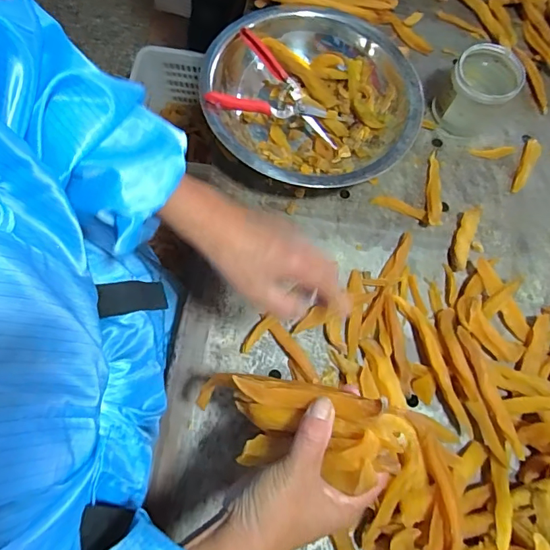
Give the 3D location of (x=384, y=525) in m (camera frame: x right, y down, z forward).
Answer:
(0.104, 0.236, 0.474)

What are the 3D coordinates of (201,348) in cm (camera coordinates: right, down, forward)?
(-8.5, 8.1, 53.3)

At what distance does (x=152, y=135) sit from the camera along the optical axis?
336mm

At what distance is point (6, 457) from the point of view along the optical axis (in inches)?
7.79

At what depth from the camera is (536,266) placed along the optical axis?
0.590 m

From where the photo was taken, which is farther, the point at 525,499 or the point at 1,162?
the point at 525,499

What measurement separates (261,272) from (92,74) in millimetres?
185

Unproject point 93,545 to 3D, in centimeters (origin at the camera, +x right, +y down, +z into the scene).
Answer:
(-13.0, 19.0, 34.6)

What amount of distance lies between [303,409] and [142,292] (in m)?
0.210

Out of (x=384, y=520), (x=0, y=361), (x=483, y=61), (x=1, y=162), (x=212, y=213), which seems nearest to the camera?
(x=0, y=361)

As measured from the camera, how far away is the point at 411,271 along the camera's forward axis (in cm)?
57.8

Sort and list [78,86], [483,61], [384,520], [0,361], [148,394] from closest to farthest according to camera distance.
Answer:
[0,361] < [78,86] < [148,394] < [384,520] < [483,61]

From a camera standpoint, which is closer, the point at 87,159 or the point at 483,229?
the point at 87,159

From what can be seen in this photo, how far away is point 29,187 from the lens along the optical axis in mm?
239

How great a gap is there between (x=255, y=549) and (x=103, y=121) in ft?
0.983

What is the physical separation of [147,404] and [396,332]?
0.937 ft

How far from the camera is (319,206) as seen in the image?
590 millimetres

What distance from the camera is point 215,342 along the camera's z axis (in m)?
0.538

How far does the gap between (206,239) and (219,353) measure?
0.218 m

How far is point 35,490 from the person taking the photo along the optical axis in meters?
0.208

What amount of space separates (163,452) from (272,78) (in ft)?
1.610

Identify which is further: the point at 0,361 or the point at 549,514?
the point at 549,514

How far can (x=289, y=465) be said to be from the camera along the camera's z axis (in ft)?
1.024
